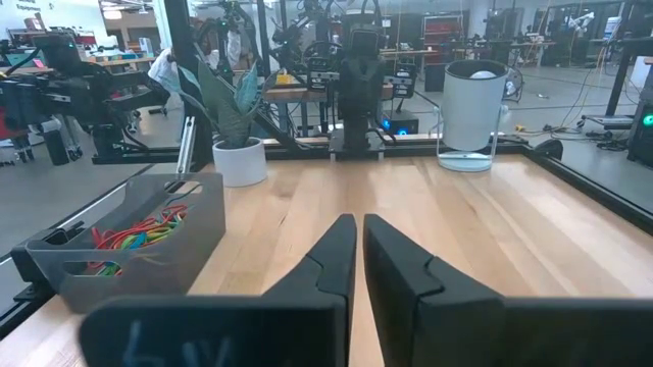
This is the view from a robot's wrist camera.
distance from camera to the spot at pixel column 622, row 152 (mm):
3133
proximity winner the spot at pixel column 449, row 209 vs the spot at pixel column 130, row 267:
spot at pixel column 130, row 267
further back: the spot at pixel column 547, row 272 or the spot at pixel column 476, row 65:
spot at pixel column 476, row 65
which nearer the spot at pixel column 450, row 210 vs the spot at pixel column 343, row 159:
spot at pixel column 450, row 210
